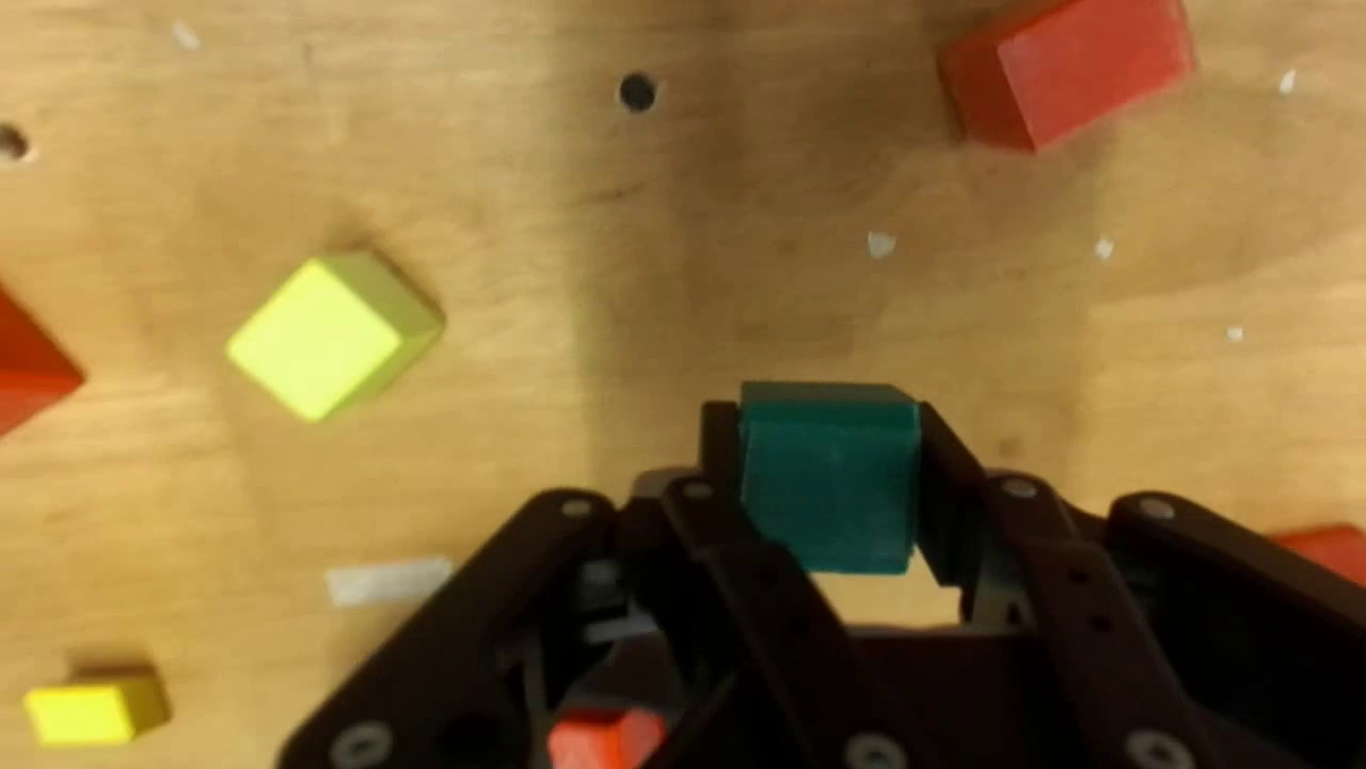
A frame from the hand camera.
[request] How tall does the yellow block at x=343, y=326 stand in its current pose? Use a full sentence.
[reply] In this pose, the height of the yellow block at x=343, y=326 is 3.0cm.
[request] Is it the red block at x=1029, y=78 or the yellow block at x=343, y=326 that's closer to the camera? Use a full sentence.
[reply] In the depth comparison of the red block at x=1029, y=78 and the yellow block at x=343, y=326, the closer one is the red block.
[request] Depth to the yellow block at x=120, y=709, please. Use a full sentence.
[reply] The yellow block at x=120, y=709 appears at a camera distance of 24.3cm.
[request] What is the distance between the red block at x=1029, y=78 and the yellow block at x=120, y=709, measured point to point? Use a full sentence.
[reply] The segment joining the red block at x=1029, y=78 and the yellow block at x=120, y=709 has a length of 30.7cm.
